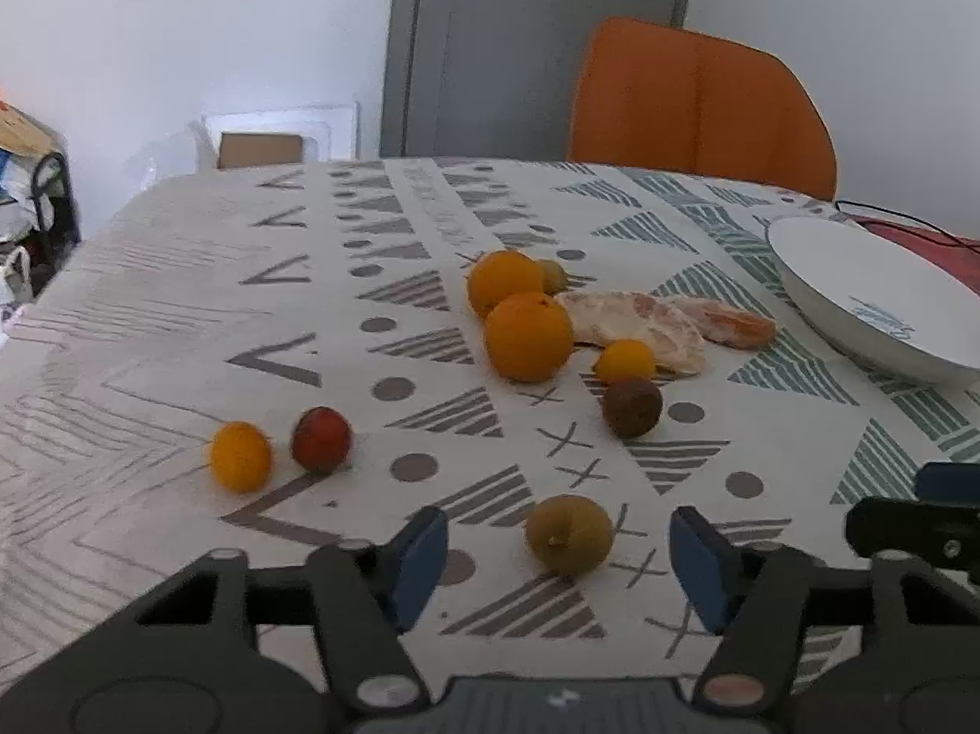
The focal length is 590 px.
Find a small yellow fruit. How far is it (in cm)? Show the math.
Location: (624, 362)
Opposite edges: (594, 365), (655, 357)
Span in the image = √((655 - 594)² + (365 - 357)²) = 62 px
Real span ≈ 2.9 cm
Depth = focal length · real span / span in the image = 590 · 2.9 / 62 = 27.6 cm
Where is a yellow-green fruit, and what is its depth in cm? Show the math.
Location: (569, 533)
Opposite edges: (531, 551), (610, 518)
Span in the image = √((610 - 531)² + (551 - 518)²) = 86 px
Real span ≈ 2.8 cm
Depth = focal length · real span / span in the image = 590 · 2.8 / 86 = 19.2 cm
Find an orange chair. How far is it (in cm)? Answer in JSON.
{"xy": [698, 104], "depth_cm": 83.0}
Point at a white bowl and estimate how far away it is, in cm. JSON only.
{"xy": [893, 307], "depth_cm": 40.6}
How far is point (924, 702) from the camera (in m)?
0.050
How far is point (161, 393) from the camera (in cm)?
21.3
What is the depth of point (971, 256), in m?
0.657
